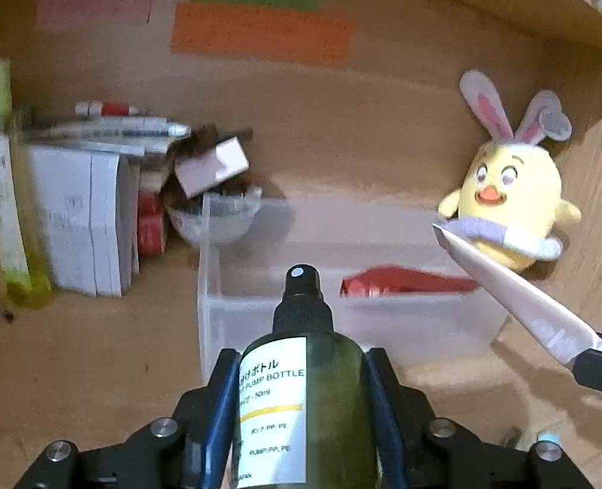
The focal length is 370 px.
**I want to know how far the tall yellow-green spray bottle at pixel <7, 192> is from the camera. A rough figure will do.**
0.22 m

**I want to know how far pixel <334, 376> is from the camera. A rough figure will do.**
0.09 m

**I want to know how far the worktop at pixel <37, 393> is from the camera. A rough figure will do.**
0.19 m

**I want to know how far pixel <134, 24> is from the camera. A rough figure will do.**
0.33 m

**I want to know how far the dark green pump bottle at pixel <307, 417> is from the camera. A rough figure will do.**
0.08 m

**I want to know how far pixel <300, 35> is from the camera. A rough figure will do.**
0.38 m

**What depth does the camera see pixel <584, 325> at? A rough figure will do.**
0.14 m

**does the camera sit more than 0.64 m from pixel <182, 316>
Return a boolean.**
False

